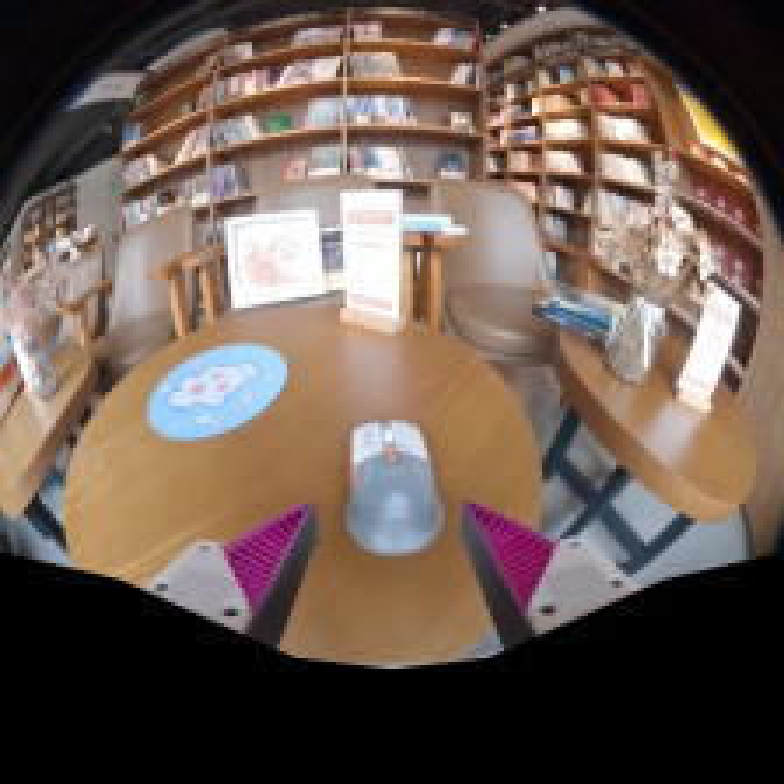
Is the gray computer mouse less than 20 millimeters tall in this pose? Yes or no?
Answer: no
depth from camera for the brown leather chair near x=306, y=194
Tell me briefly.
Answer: Looks like 884 millimeters.
